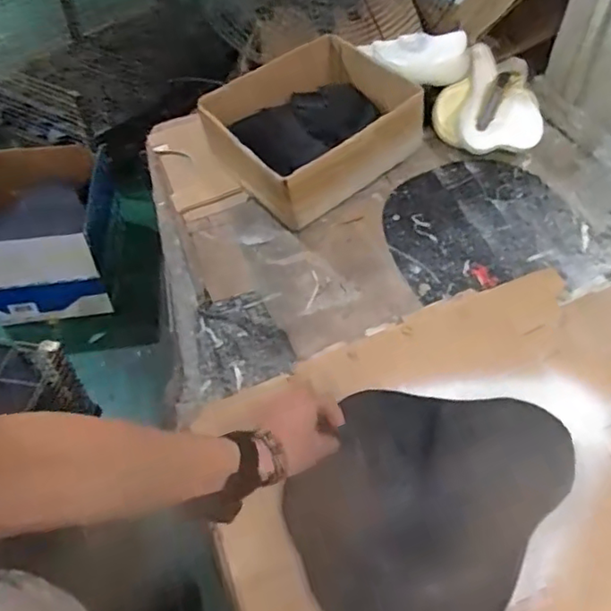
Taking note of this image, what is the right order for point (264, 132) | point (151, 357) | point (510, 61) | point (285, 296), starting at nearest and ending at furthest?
1. point (285, 296)
2. point (264, 132)
3. point (510, 61)
4. point (151, 357)

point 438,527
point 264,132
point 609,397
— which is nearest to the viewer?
point 438,527

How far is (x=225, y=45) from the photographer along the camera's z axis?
98.94 inches

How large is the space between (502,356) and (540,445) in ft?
0.484

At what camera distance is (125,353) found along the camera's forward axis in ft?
5.999

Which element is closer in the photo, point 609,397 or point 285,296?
point 609,397

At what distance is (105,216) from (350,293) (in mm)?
1604

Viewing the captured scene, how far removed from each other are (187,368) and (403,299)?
0.351m

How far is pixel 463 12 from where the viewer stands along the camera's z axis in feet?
4.969

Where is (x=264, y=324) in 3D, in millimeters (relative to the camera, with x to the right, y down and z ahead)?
(-61, 24, 921)

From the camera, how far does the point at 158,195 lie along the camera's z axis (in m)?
1.155

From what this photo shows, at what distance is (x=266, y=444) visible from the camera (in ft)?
1.945

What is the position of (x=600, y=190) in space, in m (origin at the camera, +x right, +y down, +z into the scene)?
(0.565, -0.222, 1.040)

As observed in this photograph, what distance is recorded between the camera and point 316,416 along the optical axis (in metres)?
0.690

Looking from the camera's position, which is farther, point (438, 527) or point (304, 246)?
point (304, 246)

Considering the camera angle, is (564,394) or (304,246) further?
(304,246)

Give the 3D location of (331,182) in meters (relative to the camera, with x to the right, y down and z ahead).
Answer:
(0.046, -0.216, 0.983)

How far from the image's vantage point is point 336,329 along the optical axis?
2.940ft

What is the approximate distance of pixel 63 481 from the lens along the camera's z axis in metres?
0.430

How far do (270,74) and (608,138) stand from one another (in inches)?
26.66

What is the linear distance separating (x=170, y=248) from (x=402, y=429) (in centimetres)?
55.8

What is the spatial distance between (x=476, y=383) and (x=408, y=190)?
0.417 m

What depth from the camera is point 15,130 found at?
2.431 m
